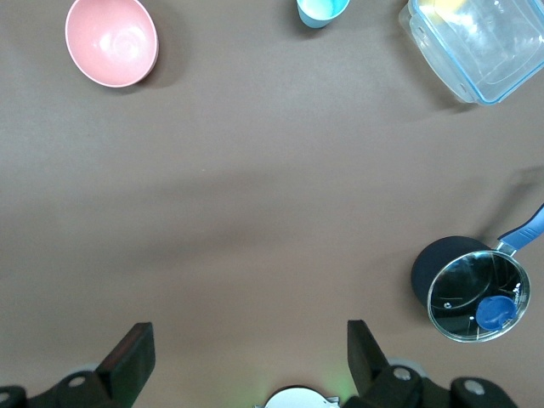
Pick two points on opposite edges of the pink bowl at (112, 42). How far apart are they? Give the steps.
Real size ≈ 13.3 cm
Opposite edges: (67, 43), (157, 43)
Apparent size = 157 - 67 = 90 px
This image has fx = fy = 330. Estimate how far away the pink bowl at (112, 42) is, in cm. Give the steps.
Depth = focal length × real size / apparent size = 330 × 13.3 / 90 = 48.8 cm
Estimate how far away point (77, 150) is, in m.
0.576
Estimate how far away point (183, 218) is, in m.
0.604
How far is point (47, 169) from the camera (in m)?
0.585
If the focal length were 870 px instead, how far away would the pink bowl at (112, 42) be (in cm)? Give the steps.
Depth = focal length × real size / apparent size = 870 × 13.3 / 90 = 128.6 cm
